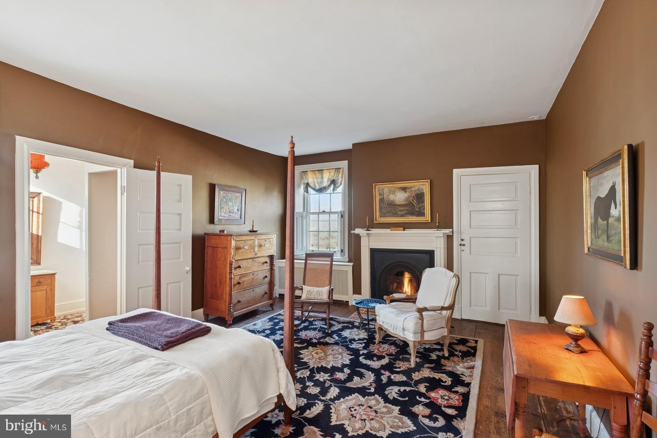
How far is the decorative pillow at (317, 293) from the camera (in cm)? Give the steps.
Edges: (301, 292), (329, 293)
Physical span ≈ 36.1 cm
Span in pixels = √((329 − 301)² + (293 − 292)²) = 28 px
Focal length ≈ 310 px
Depth = focal length × physical span / span in pixels = 310 × 36.1 / 28 = 399.7 cm
